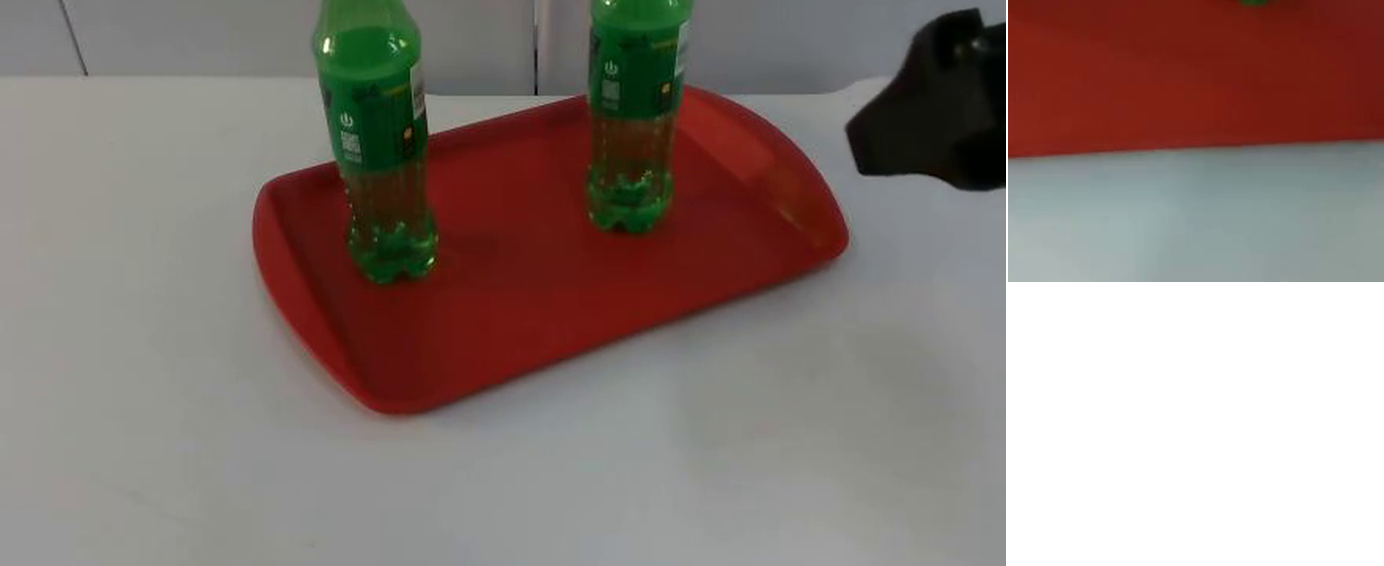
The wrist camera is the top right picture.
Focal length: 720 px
(1) Please determine how far apart the tray at (1143,109) and point (1327,186) are. Give it in centimeters.
Solution: Approx. 10.2 centimeters.
(2) distance from camera to the tray at (1143,109)? Give it in centimeters.
Solution: Approx. 37.9 centimeters.
(3) Tell me the distance from the viewpoint to point (1235,173). Give it in centimeters.
Solution: Approx. 36.8 centimeters.
(4) depth from camera for point (1217,187)
Give it in centimeters.
Solution: Approx. 36.4 centimeters.
(5) What is the distance between point (1079,108) and point (1246,60), measured point to point? Give it in centimeters.
Solution: Approx. 9.4 centimeters.
(6) Please give distance of point (1217,187) from point (1100,281). Give it in centimeters.
Solution: Approx. 7.4 centimeters.
